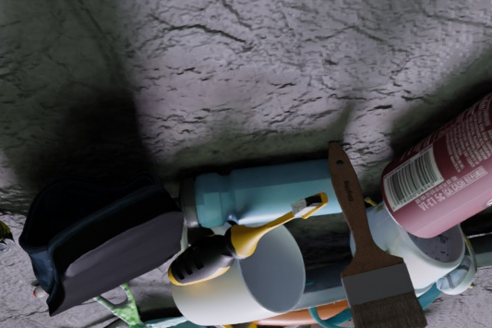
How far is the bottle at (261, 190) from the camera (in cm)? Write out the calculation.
Opposite edges: (181, 204), (332, 186)
True size across the view: about 11.0 cm
Size in the image = sqrt((332 - 181)^2 + (204 - 186)^2) = 152 px
Focal length: about 850 px
Distance from the camera = focal length * true size / size in the image = 850 * 11.0 / 152 = 61.5 cm
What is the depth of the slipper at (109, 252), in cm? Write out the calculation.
Opposite edges: (33, 268), (179, 205)
True size across the view: about 11.3 cm
Size in the image = sqrt((179 - 33)^2 + (268 - 205)^2) = 159 px
Distance from the camera = focal length * true size / size in the image = 850 * 11.3 / 159 = 60.4 cm
